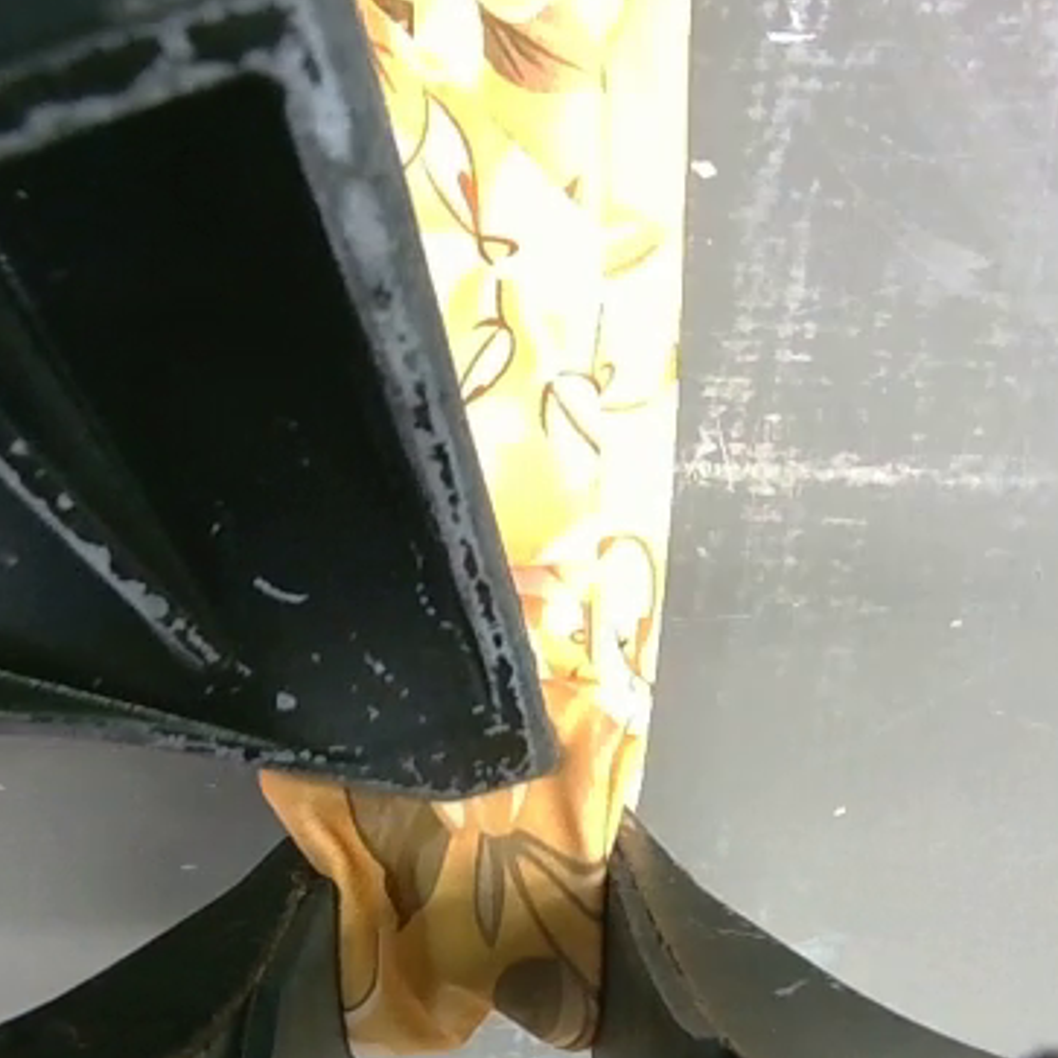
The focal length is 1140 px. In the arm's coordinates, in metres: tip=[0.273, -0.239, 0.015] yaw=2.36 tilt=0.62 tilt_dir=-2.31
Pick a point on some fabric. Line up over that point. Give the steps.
Fabric: pixel (537, 91)
Where the gripper would land: (471, 824)
Error right in the picture: about 0.008 m
Error up in the picture: about 0.083 m
Picture right, in the arm's axes = (cos(yaw), sin(yaw)) = (cos(2.36), sin(2.36)) = (-0.710, 0.704)
Picture up, in the arm's axes = (-sin(yaw), cos(yaw)) = (-0.704, -0.710)
Move = error right * picture right + error up * picture up = 0.008 * (-0.710, 0.704) + 0.083 * (-0.704, -0.710) = (-0.064, -0.053) m
Goal = tip + move = (0.273, -0.239) + (-0.064, -0.053) = (0.209, -0.292) m
Length of the move = sqrt((-0.064)^2 + (-0.053)^2) = 0.083 m
Lined up already (within 0.02 m)? 0.083 >= 0.02, so no
